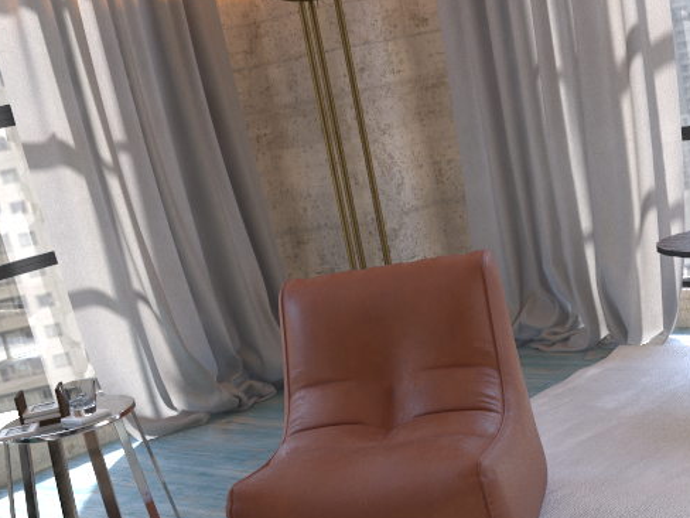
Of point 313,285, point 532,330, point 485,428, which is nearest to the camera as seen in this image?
point 485,428

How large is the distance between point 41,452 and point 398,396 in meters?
2.15

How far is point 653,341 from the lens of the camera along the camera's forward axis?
5.25 metres

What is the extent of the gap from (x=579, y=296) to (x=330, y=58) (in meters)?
1.58

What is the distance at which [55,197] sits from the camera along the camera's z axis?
518 cm

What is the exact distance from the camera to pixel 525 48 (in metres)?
5.38

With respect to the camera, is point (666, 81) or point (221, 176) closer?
point (666, 81)

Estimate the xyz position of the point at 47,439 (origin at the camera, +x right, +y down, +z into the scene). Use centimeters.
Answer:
(-74, 45, 312)

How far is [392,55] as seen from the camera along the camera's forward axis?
6.03m

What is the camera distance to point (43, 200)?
514 centimetres

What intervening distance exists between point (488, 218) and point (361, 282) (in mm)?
2143

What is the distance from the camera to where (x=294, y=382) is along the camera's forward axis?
12.3ft

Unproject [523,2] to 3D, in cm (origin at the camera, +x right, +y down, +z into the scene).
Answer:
(75, -107, 537)

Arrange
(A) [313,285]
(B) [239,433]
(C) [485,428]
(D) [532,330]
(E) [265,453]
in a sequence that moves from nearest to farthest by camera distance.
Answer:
(C) [485,428] → (A) [313,285] → (E) [265,453] → (B) [239,433] → (D) [532,330]

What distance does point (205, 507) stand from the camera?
426cm

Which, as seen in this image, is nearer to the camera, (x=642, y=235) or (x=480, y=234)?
(x=642, y=235)

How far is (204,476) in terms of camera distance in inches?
182

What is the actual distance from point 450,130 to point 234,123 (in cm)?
107

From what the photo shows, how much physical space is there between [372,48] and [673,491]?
119 inches

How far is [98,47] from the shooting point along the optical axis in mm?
5325

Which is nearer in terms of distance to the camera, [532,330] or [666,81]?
[666,81]

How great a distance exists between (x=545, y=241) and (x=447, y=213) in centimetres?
85

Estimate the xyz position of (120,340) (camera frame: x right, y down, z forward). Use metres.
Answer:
(-0.95, 0.35, 5.31)
